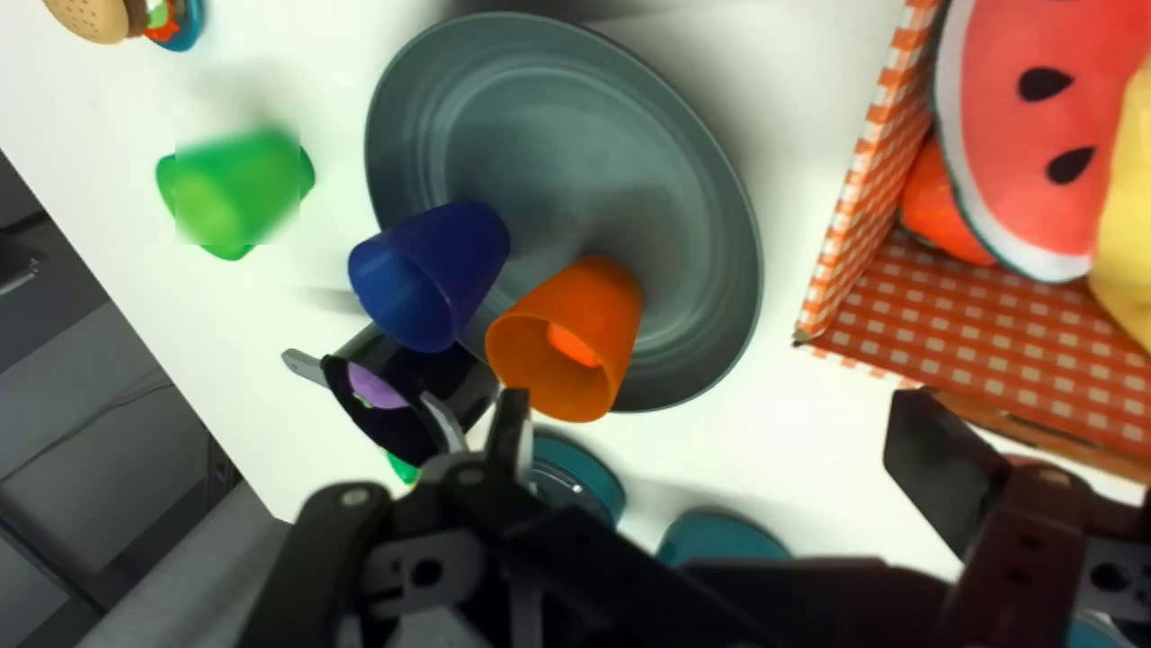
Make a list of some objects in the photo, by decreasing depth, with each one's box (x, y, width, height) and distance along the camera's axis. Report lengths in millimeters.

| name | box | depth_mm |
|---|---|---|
| blue cup | [656, 510, 134, 57] | 488 |
| black pot | [320, 325, 179, 142] | 440 |
| blue cup | [349, 202, 162, 151] | 438 |
| green cup | [156, 130, 160, 131] | 428 |
| orange cup | [486, 256, 157, 166] | 385 |
| gray plate | [366, 14, 396, 397] | 363 |
| orange plush toy | [902, 135, 93, 131] | 253 |
| red checkered box | [796, 0, 355, 479] | 249 |

